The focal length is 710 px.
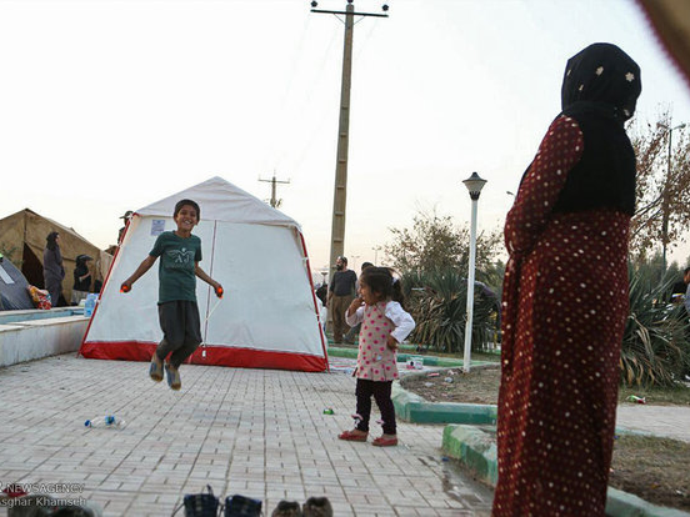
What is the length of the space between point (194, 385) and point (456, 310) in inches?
336

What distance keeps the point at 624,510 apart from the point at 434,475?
1.45 metres

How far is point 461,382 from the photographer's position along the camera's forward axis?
29.0 feet

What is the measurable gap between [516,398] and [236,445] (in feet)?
8.73

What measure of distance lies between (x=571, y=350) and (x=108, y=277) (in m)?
8.98

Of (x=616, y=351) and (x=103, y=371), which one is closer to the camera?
(x=616, y=351)

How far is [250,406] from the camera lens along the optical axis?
6.89 metres

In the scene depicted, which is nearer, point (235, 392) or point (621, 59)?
point (621, 59)

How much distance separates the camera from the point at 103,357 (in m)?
10.4

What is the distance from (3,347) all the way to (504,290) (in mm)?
7382

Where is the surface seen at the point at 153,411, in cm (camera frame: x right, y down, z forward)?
(-169, 135, 621)

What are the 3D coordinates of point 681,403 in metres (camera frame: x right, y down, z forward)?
(3.97, 1.72, 8.42)

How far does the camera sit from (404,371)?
11012 mm

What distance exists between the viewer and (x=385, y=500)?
3851mm

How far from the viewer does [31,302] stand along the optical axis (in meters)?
15.5

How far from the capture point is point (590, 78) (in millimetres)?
2954

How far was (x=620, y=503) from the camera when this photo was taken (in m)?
3.34

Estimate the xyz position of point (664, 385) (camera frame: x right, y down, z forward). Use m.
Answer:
(4.23, 1.68, 9.46)

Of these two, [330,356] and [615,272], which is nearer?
[615,272]

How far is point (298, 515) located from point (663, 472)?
95.8 inches

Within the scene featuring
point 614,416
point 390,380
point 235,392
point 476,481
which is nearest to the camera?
point 614,416

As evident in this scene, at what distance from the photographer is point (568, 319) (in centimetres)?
278

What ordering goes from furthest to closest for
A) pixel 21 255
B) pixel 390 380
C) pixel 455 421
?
pixel 21 255 > pixel 455 421 > pixel 390 380
